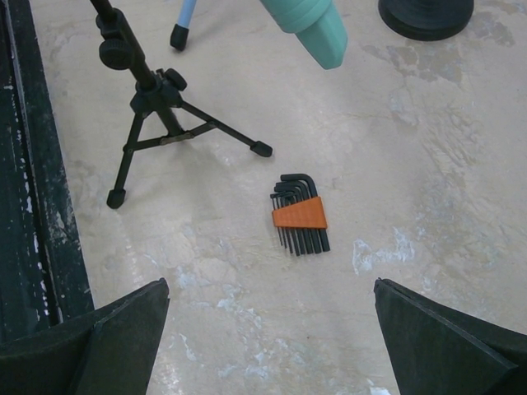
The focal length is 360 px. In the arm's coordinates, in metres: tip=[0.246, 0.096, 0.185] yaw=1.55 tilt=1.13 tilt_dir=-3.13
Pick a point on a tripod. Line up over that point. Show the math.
Tripod: pixel (160, 86)
Where the gripper would land: (286, 322)
Offset right in the image ≈ -0.098 m
Offset up in the image ≈ 0.181 m
Image right, in the arm's axes = (cos(yaw), sin(yaw)) = (cos(1.55), sin(1.55)) = (0.021, 1.000)
Image up, in the arm's axes = (-sin(yaw), cos(yaw)) = (-1.000, 0.021)
Move = offset right * image right + offset up * image up = -0.098 * (0.021, 1.000) + 0.181 * (-1.000, 0.021) = (-0.183, -0.094) m
Target = tip + move = (0.246, 0.096) + (-0.183, -0.094) = (0.063, 0.002) m
Length of the move = sqrt((-0.183)^2 + (-0.094)^2) = 0.206 m
Lined up already (within 0.02 m)? 0.206 >= 0.02, so no
